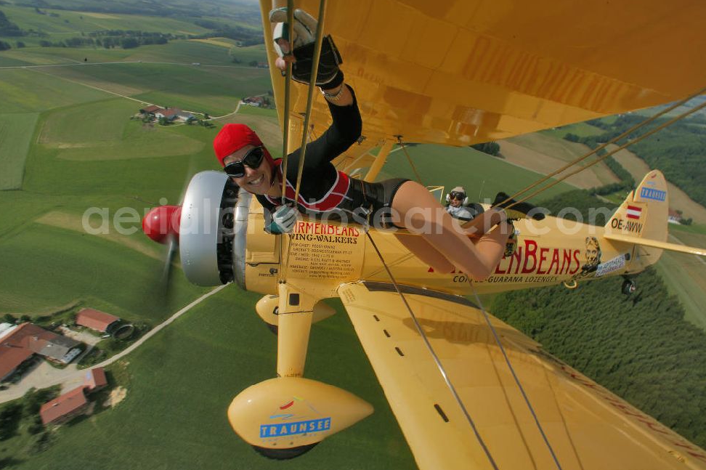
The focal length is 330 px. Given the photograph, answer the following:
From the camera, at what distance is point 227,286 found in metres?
5.95

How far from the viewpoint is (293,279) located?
4.02m

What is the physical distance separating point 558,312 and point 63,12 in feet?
260

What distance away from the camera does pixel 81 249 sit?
6398 millimetres

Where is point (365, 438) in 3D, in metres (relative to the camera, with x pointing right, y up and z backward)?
(0.16, -2.57, -4.15)

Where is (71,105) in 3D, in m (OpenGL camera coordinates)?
(-14.05, 6.45, -16.44)

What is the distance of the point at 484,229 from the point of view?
2.68 metres

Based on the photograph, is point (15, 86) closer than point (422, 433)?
No

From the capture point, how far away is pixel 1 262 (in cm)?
595

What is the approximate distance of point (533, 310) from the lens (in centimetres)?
607

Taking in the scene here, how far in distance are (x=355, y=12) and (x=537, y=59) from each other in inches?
35.4

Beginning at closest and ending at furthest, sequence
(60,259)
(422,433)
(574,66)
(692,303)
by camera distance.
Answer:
(574,66) < (422,433) < (60,259) < (692,303)

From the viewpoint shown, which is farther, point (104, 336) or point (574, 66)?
point (104, 336)

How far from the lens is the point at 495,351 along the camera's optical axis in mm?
3512

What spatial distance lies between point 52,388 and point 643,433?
6.26 m

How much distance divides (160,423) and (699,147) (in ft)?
112

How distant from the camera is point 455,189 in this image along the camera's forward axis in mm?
4461

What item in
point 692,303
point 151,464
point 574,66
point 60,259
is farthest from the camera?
point 692,303

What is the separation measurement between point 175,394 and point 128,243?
3.80 m

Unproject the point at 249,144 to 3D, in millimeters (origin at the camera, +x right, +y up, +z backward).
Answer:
(-579, 503, -1836)

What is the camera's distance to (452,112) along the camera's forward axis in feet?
8.28

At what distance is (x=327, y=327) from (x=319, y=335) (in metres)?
0.22

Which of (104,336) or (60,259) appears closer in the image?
(104,336)
